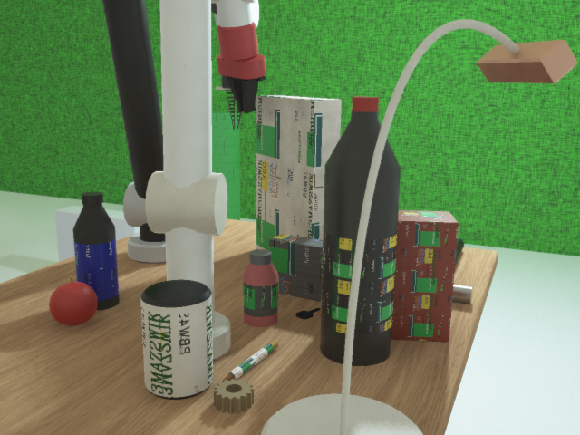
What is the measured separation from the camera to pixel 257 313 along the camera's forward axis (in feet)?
2.63

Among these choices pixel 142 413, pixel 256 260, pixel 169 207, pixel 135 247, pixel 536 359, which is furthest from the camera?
pixel 536 359

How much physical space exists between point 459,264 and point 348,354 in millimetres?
635

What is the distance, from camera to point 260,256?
0.79 m

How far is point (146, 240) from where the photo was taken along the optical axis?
1085mm

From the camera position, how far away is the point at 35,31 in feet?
15.47

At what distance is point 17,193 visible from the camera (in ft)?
16.83

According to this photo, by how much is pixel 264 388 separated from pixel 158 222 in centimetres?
22.0

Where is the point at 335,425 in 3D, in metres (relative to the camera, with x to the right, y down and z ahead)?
(0.042, 0.193, 0.549)

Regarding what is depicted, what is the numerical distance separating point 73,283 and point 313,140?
0.42 meters

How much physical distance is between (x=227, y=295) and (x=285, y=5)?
332.2cm

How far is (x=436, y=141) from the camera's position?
3683 mm

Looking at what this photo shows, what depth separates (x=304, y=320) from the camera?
83.1 centimetres

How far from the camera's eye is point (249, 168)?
4228 millimetres

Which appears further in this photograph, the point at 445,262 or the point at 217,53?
the point at 217,53

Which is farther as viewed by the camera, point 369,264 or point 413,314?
point 413,314

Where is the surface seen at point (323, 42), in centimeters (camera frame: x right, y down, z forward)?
(21.4, -113.5, 383.0)
